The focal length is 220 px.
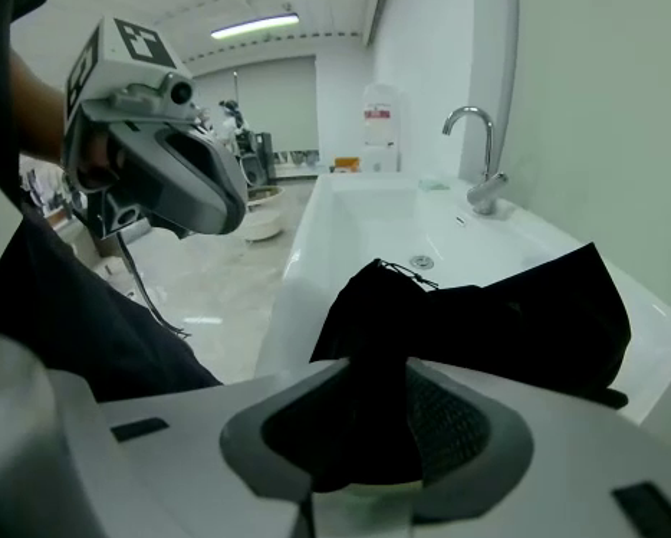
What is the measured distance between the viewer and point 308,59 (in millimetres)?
3089

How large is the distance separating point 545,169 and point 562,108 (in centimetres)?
17.6

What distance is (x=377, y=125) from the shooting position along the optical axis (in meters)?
1.398

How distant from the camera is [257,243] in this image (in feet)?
7.223

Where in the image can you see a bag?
(497, 311)

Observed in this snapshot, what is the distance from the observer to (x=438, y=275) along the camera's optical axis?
19.67 inches

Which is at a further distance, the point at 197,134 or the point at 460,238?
the point at 460,238

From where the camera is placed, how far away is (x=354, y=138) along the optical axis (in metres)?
3.733

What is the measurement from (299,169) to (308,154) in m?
0.348

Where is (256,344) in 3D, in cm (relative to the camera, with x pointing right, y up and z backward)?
(-45.3, -42.5, -121.6)

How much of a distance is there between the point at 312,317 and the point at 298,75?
480.9cm

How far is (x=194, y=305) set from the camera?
5.049 feet

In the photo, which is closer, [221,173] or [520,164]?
[221,173]

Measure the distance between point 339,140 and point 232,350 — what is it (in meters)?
3.953

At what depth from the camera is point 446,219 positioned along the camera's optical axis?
542mm

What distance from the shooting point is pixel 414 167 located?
114.8 cm

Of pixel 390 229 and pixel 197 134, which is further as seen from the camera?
pixel 390 229

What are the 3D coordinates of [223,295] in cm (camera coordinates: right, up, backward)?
(-83.6, -20.3, -159.4)
